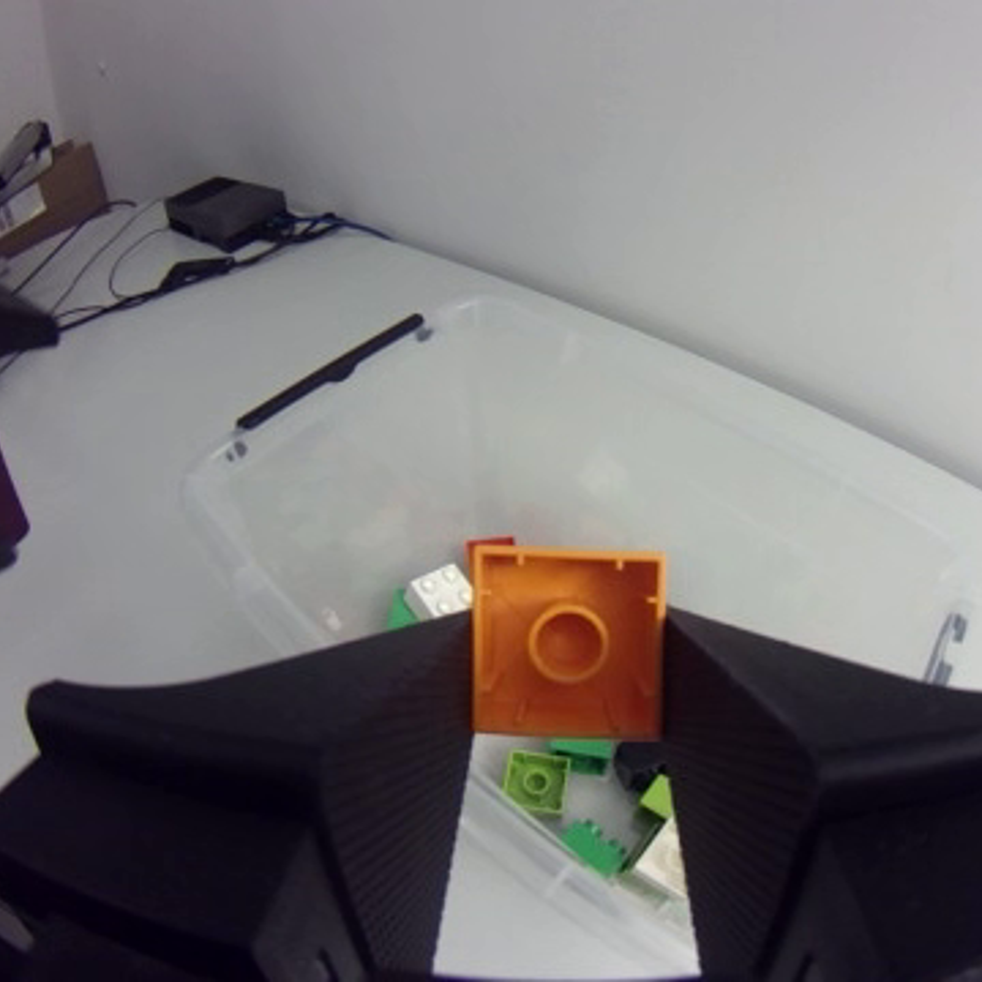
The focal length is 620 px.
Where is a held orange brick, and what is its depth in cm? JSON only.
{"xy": [568, 642], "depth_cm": 9.7}
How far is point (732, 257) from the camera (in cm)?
52.6
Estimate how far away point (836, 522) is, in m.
0.241
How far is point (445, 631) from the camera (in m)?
0.083
